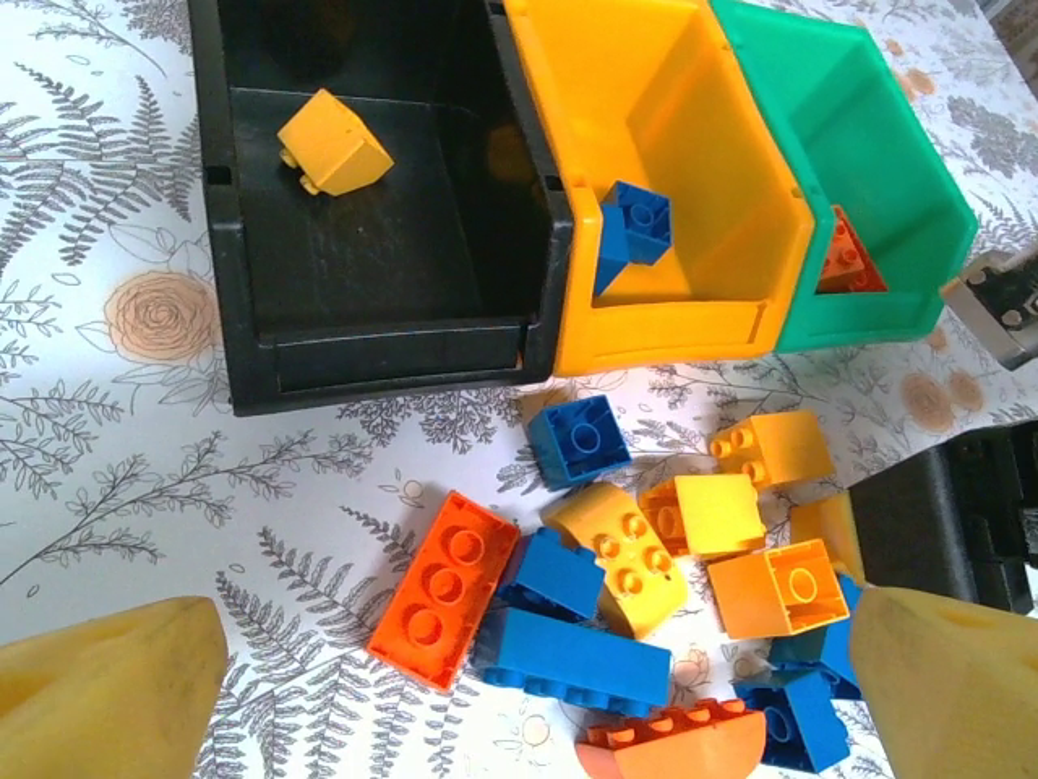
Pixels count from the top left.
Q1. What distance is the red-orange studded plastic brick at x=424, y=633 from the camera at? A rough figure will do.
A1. 22 cm

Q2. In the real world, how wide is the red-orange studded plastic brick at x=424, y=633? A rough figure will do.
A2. 3 cm

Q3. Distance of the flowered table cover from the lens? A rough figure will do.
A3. 22 cm

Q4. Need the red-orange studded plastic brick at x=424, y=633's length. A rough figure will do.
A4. 6 cm

